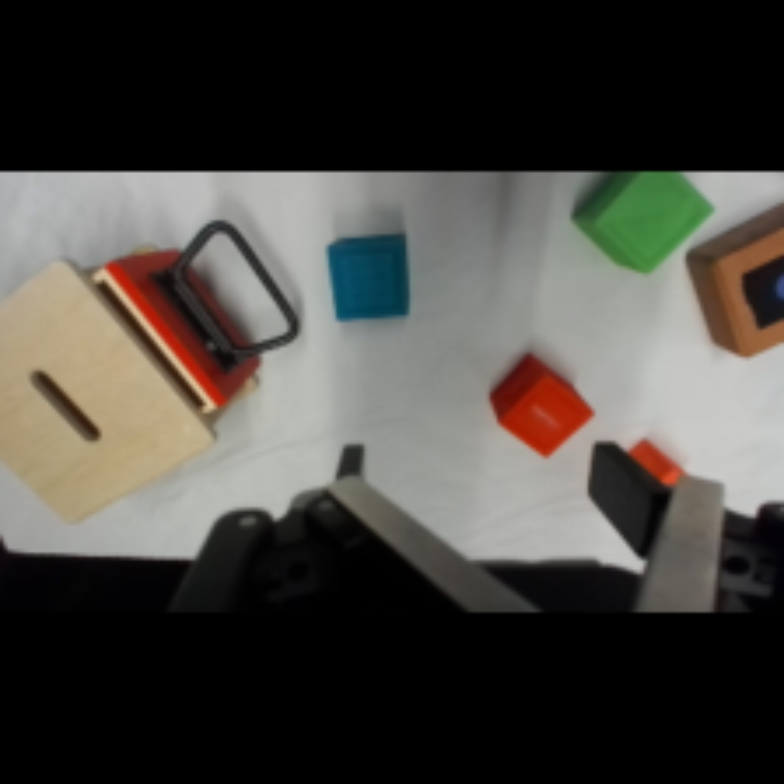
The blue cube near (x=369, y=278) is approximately 54 mm in width.
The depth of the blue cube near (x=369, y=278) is 311 mm.
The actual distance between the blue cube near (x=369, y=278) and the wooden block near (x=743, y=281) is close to 271 mm.
